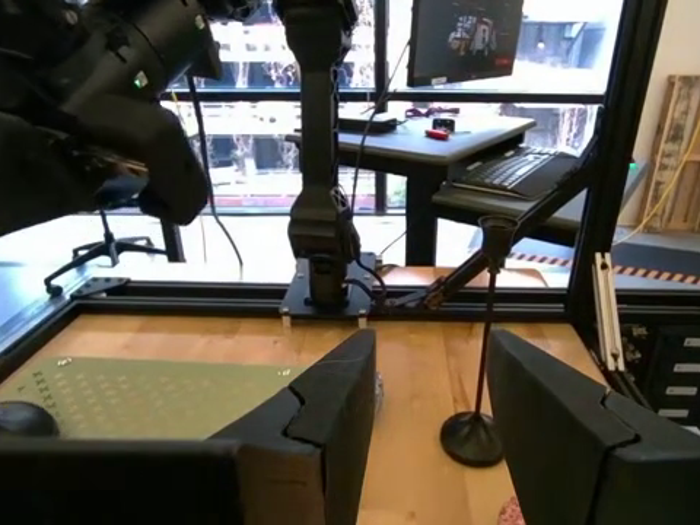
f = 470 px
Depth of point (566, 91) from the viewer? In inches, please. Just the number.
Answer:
129.4
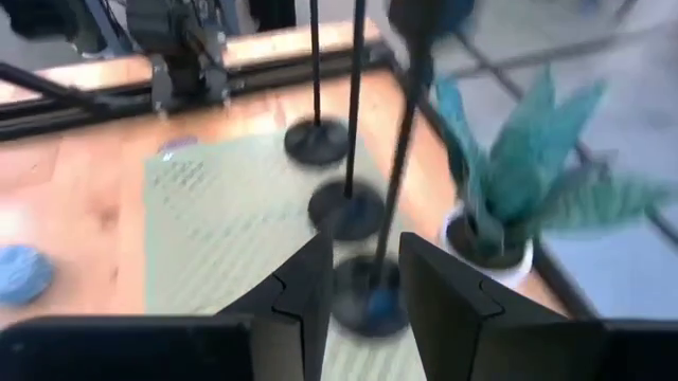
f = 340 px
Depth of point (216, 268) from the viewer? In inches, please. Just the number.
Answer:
16.2
